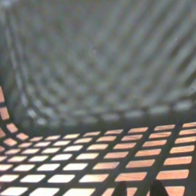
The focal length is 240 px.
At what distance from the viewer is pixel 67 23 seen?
0.36 meters

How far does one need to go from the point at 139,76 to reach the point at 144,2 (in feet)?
0.31

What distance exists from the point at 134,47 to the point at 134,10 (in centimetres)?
4.7

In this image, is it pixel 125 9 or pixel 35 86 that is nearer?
pixel 125 9

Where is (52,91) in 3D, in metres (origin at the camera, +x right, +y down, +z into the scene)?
(-0.070, -0.010, 0.398)

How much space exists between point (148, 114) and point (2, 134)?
24.6 centimetres

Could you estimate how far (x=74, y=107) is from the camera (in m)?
0.38

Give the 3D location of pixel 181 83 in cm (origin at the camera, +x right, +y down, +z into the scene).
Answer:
(10.9, -1.9, 29.2)

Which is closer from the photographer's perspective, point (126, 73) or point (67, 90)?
point (126, 73)

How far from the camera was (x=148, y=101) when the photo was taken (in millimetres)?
317

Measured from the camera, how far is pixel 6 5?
0.42m

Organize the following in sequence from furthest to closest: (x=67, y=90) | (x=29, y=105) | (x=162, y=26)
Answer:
(x=29, y=105) → (x=67, y=90) → (x=162, y=26)

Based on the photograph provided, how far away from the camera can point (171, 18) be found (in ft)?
0.94

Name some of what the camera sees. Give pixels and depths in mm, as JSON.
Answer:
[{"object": "basket", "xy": [94, 63], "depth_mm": 352}]

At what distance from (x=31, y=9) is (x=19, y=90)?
0.439ft

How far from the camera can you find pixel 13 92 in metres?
0.43

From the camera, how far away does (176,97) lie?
29.8cm

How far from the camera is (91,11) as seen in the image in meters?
0.34
